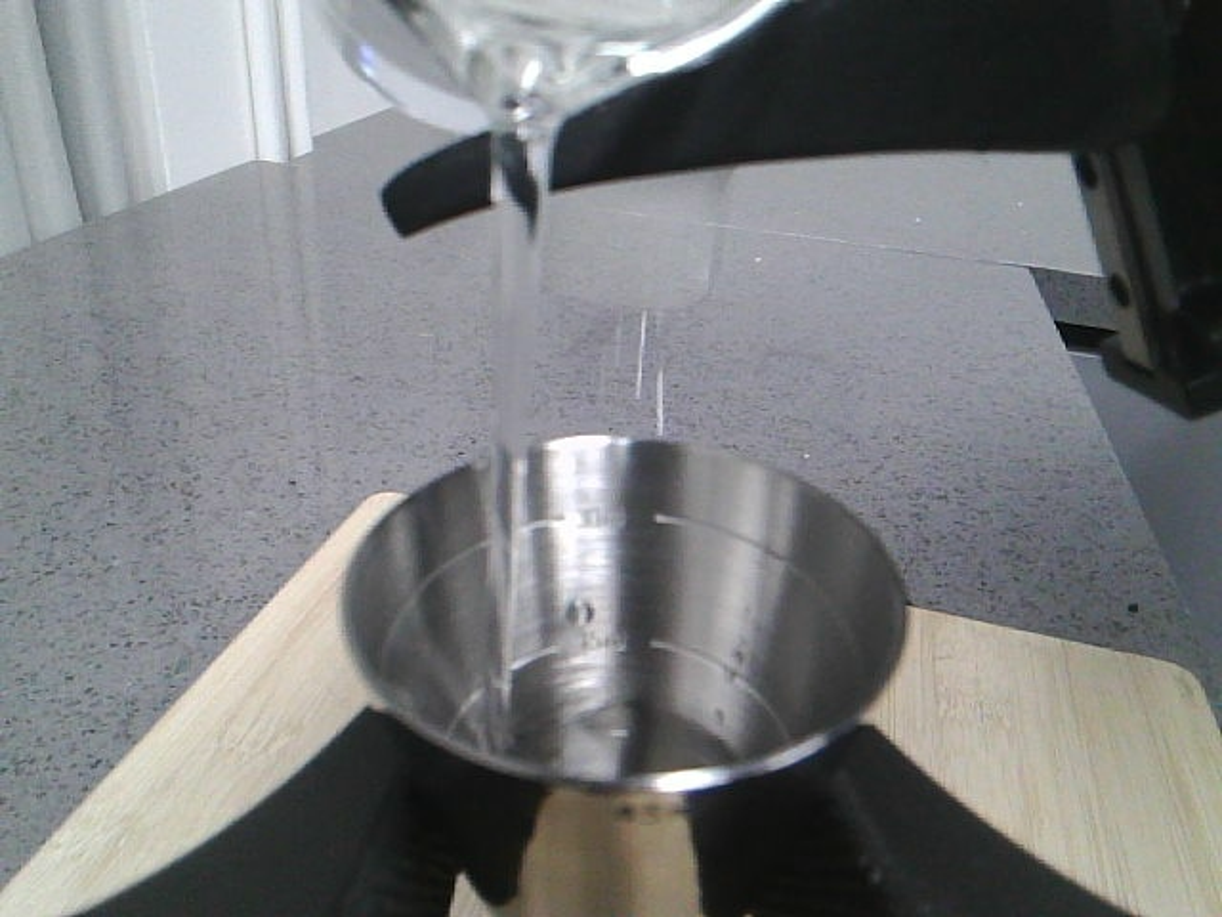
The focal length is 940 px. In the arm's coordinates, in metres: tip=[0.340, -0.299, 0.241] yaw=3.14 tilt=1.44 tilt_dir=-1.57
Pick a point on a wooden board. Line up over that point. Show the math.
Wooden board: at (1083, 749)
Going straight down, the gripper lands at: (608, 688)
Gap right in the picture ~ 0.137 m
Gap up in the picture ~ 0.100 m (measured parallel to the ground, though from here the point appears below the landing spot)
Picture right, in the arm's axes = (cos(yaw), sin(yaw)) = (cos(3.14), sin(3.14)) = (-1.000, 0.002)
Picture up, in the arm's axes = (-sin(yaw), cos(yaw)) = (-0.002, -1.000)
Move = gap right * picture right + gap up * picture up = 0.137 * (-1.000, 0.002) + 0.100 * (-0.002, -1.000) = (-0.137, -0.100) m
Target = tip + move = (0.340, -0.299) + (-0.137, -0.100) = (0.203, -0.399) m
Length of the move = sqrt((-0.137)**2 + (-0.100)**2) = 0.170 m
Lined up already (within 0.02 m)? 0.170 >= 0.02, so no
